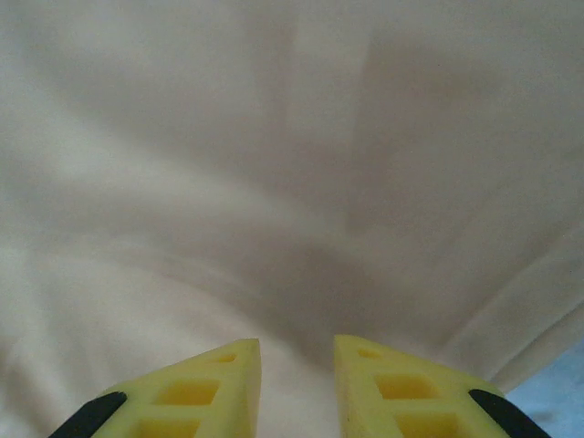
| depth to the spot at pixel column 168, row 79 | 0.101 m |
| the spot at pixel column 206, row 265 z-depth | 0.113 m |
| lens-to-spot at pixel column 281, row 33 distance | 0.092 m |
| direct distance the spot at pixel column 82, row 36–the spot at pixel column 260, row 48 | 0.053 m |
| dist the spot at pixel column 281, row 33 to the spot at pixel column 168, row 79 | 0.035 m |
